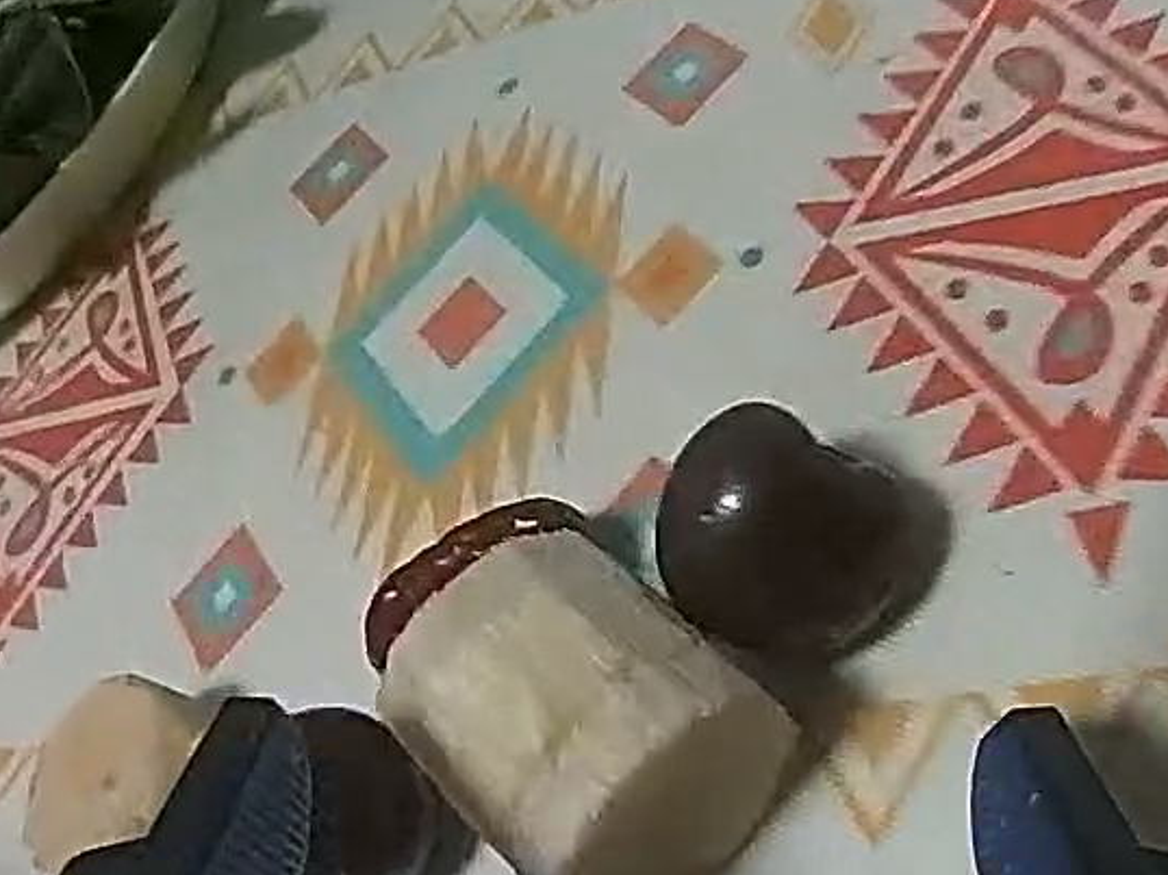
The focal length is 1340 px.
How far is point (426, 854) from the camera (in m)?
0.15
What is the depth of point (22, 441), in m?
0.24
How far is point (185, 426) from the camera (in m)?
0.22
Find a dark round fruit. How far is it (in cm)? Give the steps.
Location: (780, 541)
Edge pixels: (669, 474), (897, 614)
Span in pixels = √((897 − 669)² + (614 − 474)²) = 268 px
Real span ≈ 3.0 cm
Depth = focal length × real span ÷ span in pixels = 1340 × 3.0 ÷ 268 = 15.0 cm
